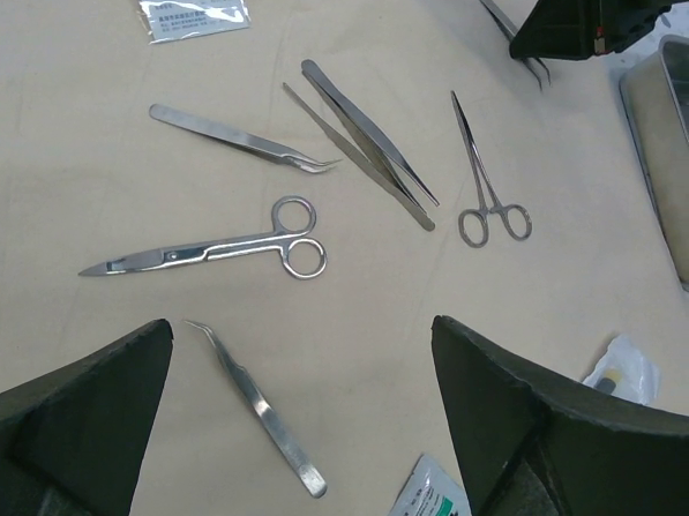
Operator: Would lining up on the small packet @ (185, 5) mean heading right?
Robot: No.
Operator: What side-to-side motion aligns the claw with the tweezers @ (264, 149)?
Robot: Left by 2.9 cm.
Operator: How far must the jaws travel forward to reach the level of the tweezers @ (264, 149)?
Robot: Approx. 15.1 cm.
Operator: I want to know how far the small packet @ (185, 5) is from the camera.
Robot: Approx. 28.3 cm.
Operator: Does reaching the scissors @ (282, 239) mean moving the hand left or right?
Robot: Left.
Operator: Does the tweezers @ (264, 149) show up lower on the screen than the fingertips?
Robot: No.
